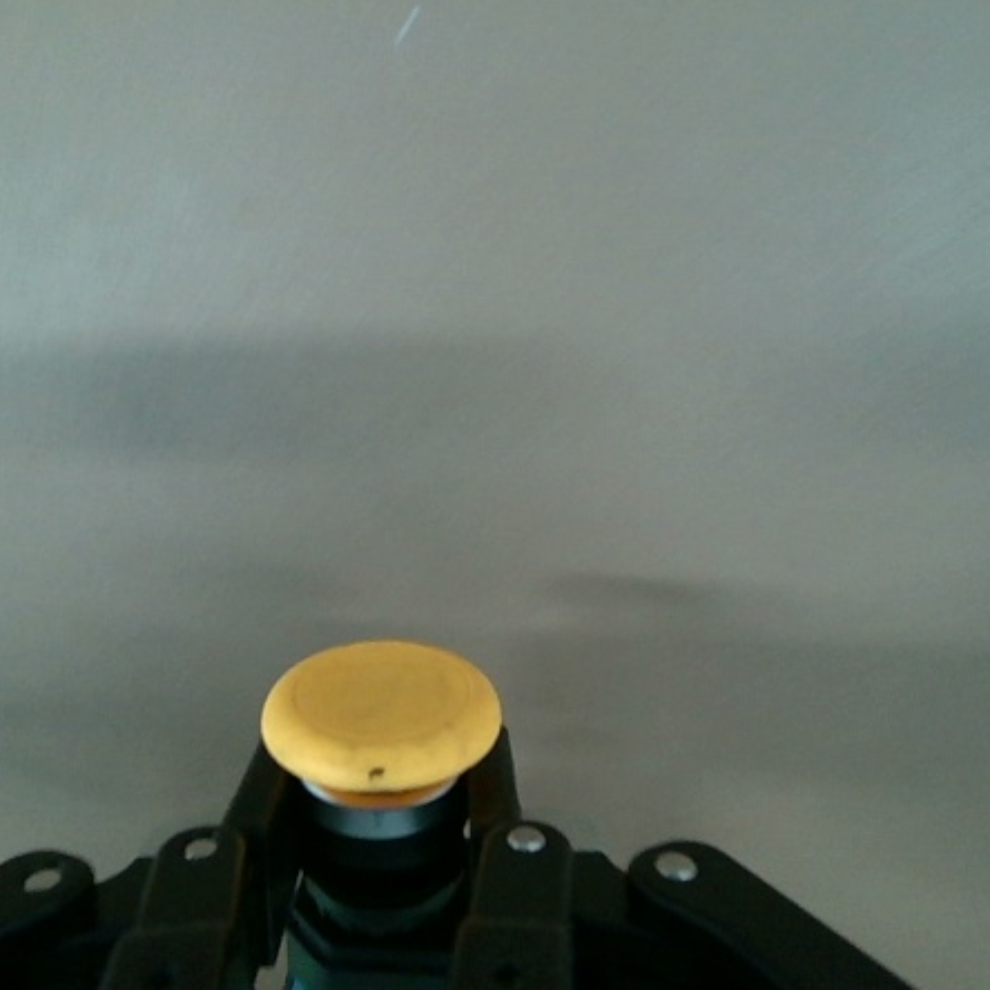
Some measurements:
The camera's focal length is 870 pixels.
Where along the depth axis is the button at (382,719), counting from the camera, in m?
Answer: 0.144 meters
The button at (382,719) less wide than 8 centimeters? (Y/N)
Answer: Y
